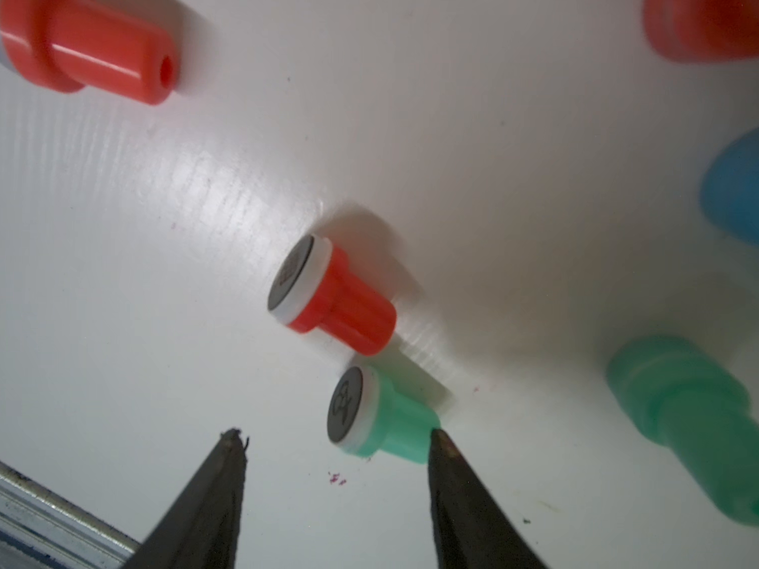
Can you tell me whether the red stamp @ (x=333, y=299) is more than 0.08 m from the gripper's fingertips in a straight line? No.
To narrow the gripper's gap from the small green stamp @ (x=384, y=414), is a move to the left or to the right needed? Right.
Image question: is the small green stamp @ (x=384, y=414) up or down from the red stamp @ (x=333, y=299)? Down.
